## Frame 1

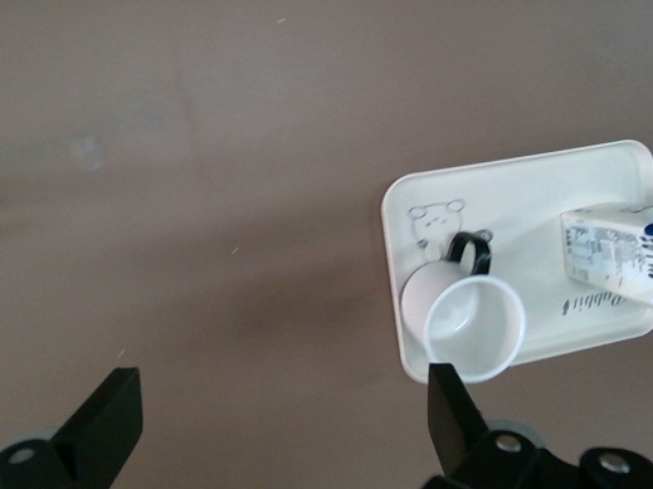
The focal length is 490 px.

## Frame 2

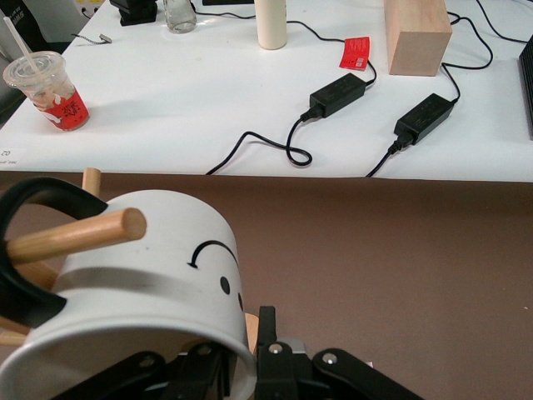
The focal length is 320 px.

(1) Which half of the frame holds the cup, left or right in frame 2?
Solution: left
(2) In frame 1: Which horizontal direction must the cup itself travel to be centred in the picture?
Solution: left
